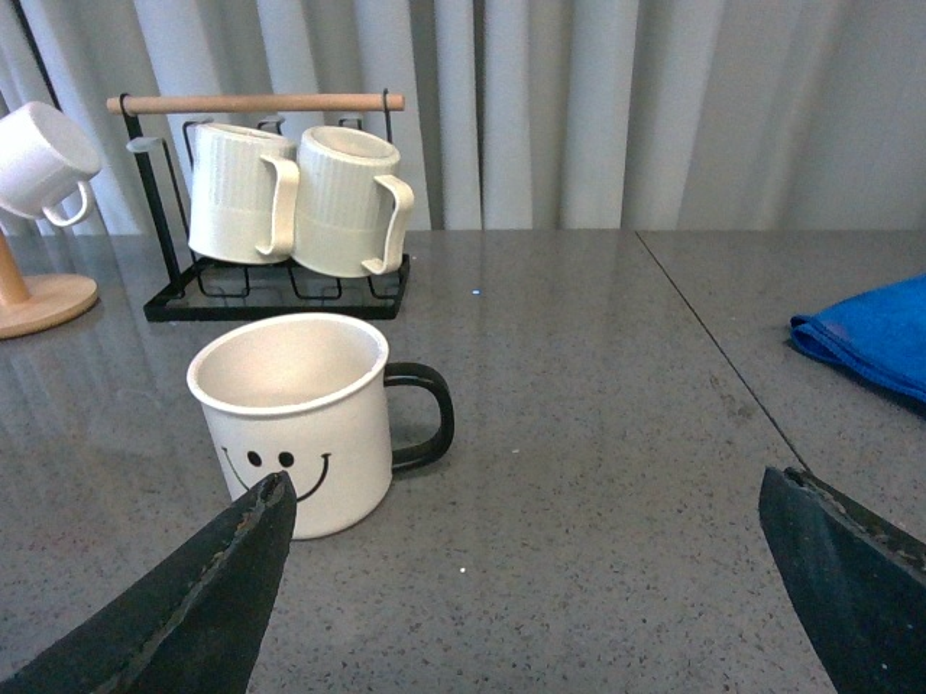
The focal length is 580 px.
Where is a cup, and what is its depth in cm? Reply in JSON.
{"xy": [297, 420], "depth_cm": 24.9}
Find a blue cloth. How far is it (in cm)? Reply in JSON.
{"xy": [870, 334], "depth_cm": 42.5}
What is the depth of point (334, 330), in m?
0.322
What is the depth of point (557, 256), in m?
0.646
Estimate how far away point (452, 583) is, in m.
0.271
